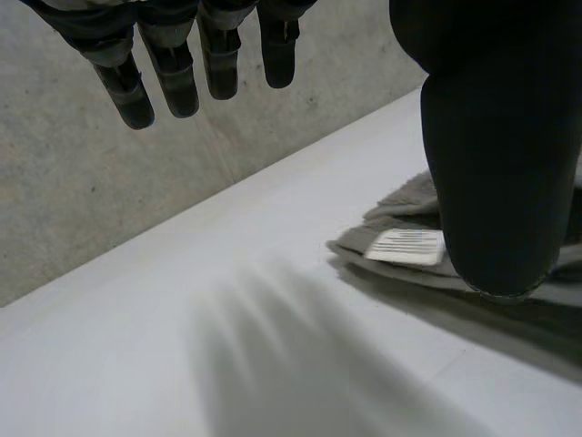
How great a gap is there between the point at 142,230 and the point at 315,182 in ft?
1.011

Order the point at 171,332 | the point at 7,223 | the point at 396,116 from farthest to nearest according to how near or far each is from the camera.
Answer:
1. the point at 396,116
2. the point at 7,223
3. the point at 171,332

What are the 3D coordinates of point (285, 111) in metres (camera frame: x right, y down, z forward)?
(-0.013, -0.208, 0.676)

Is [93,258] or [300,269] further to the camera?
[93,258]

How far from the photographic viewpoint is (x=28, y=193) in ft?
1.739

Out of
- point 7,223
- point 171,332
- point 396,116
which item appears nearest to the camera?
point 171,332

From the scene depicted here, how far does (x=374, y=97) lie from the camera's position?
75.8 cm

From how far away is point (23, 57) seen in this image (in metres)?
0.493

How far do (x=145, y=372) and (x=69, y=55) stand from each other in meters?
0.469

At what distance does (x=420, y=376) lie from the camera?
0.204 m

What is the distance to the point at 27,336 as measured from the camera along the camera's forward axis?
44.4cm

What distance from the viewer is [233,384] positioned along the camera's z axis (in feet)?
0.836

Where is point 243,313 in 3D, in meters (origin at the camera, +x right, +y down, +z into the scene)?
(-0.044, 0.083, 0.321)

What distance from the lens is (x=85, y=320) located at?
43.2 cm

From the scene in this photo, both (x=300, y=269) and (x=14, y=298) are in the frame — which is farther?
(x=14, y=298)

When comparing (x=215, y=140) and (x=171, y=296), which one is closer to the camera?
(x=171, y=296)

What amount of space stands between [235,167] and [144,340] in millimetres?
383

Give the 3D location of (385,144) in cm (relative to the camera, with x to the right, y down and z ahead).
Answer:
(14.9, -12.4, 57.1)

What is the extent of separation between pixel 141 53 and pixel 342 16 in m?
0.382

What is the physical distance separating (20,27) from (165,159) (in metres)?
0.253

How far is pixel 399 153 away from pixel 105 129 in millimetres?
453

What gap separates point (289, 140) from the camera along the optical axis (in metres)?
0.693

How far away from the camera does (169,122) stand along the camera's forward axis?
0.593 m
